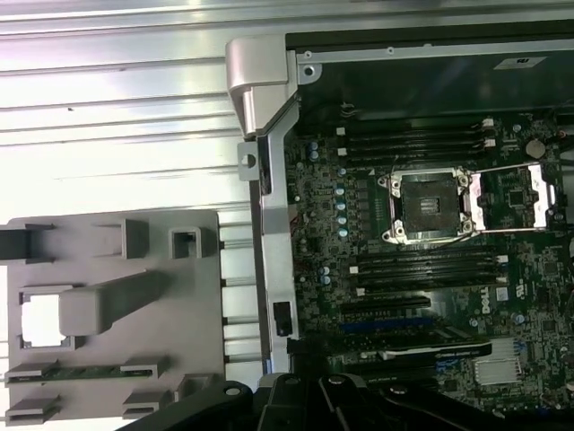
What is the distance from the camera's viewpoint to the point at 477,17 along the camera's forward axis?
0.386 meters

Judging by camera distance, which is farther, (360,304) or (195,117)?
(195,117)

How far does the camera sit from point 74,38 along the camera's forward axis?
38.0 centimetres

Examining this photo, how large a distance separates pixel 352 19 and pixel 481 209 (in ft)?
0.801

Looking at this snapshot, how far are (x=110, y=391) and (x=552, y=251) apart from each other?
47.6 cm

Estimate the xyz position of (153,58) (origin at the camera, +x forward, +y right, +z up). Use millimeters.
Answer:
(380, -144, 174)

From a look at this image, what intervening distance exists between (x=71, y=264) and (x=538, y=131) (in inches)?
19.89

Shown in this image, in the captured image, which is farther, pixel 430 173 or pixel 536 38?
pixel 430 173

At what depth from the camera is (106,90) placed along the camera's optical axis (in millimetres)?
378

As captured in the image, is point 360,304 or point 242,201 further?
point 242,201

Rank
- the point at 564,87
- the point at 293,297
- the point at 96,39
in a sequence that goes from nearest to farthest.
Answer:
the point at 293,297, the point at 564,87, the point at 96,39

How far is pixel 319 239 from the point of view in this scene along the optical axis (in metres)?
0.357

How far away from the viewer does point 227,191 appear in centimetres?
37.6

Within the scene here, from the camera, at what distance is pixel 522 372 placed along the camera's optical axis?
1.163ft

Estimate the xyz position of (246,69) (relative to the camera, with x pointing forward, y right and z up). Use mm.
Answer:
(211, -24, 90)

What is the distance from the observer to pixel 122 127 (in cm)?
37.7

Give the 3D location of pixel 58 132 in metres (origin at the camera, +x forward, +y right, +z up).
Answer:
(0.375, -0.244, 0.093)

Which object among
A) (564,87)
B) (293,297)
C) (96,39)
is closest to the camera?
(293,297)

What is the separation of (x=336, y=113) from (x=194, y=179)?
162 mm

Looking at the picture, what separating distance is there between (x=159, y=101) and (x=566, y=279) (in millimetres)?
465

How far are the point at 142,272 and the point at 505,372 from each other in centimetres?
38.1

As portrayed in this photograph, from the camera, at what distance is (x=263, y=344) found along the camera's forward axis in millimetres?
360

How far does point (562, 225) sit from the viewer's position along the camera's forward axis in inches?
14.25
